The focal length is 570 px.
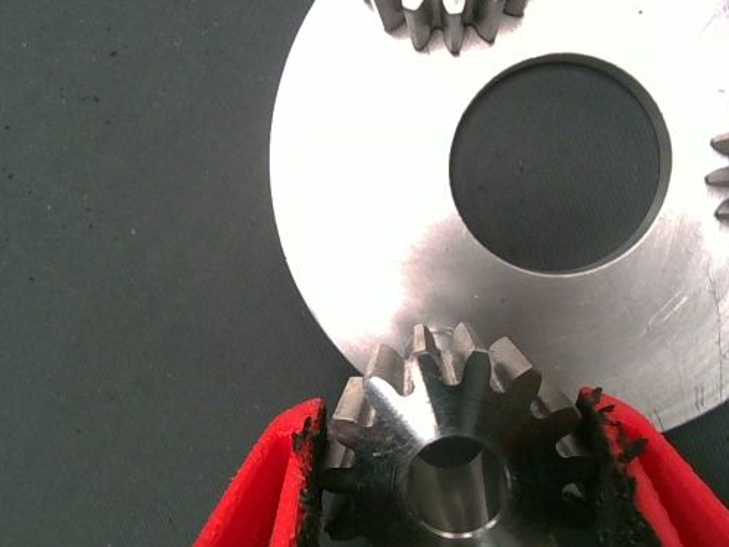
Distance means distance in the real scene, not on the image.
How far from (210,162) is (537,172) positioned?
0.268 ft

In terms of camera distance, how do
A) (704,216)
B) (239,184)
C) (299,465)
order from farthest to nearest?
1. (239,184)
2. (704,216)
3. (299,465)

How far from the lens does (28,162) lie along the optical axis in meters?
0.15

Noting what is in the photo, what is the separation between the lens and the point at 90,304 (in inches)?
6.09

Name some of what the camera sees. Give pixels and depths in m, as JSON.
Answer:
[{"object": "round silver plate", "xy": [411, 216], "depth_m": 0.134}, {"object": "smaller gear", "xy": [433, 436], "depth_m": 0.082}]

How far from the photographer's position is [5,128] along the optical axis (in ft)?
0.50

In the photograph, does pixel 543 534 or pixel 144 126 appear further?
pixel 144 126

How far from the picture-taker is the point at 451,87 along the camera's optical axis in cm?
12.9

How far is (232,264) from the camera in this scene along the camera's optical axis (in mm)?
147

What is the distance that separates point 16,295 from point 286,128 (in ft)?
0.29

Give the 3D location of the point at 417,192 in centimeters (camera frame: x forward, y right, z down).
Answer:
(13.3, 1.3, -1.9)

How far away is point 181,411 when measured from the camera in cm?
15.5

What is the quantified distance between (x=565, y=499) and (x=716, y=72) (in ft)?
0.33

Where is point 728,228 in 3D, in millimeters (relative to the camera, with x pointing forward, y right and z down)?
(122, 83, -10)

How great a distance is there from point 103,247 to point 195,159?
0.113ft

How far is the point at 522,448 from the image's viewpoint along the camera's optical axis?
0.08 meters

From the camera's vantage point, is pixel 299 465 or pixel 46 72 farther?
pixel 46 72

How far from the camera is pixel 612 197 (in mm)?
132
